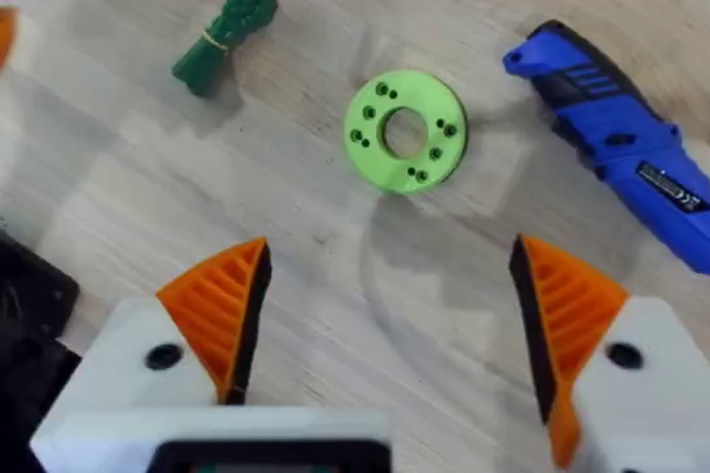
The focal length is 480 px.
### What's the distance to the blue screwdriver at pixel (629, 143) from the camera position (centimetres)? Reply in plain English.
Looks like 30.4 centimeters.

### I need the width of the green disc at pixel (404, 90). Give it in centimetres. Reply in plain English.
The green disc at pixel (404, 90): about 8.8 centimeters.

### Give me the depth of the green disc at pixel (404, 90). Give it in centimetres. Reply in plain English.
That's 34.3 centimeters.

